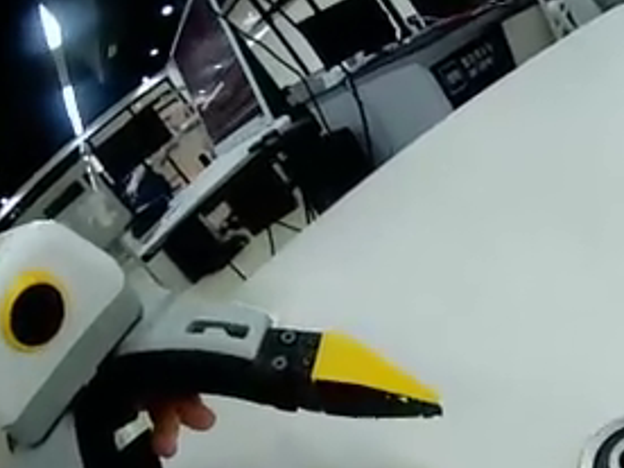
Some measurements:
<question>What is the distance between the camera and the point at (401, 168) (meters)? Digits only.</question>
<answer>0.57</answer>
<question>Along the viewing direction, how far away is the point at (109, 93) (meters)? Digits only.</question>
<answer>4.45</answer>
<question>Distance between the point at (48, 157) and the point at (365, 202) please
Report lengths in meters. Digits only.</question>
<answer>4.97</answer>
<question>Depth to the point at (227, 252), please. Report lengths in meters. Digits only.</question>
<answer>3.10</answer>
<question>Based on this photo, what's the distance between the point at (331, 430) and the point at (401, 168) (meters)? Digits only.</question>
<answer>0.39</answer>
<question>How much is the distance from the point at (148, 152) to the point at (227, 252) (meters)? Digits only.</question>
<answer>0.85</answer>
